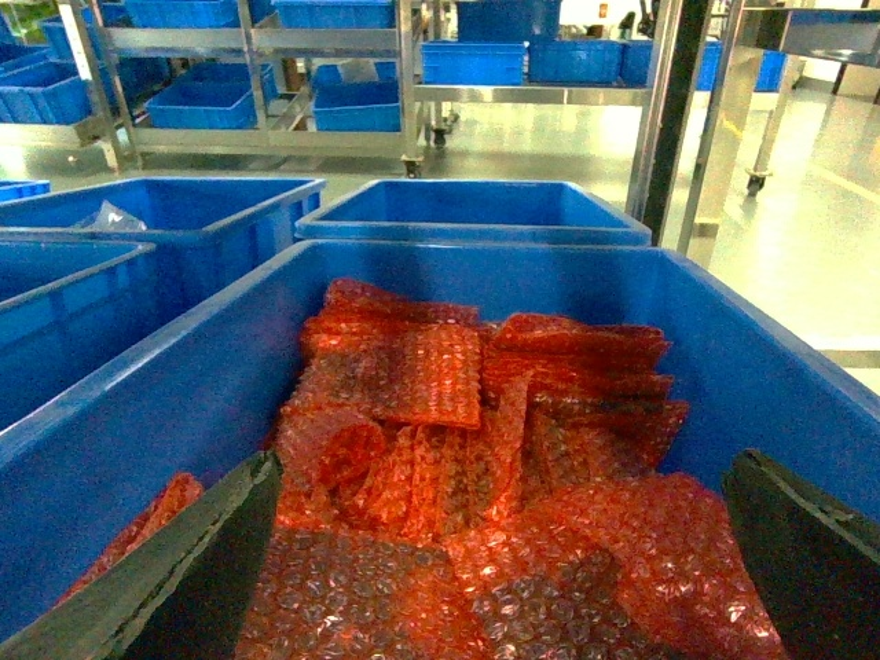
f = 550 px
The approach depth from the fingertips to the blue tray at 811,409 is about 14.3cm.
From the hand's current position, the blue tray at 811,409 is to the right.
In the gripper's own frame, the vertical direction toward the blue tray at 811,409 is down.
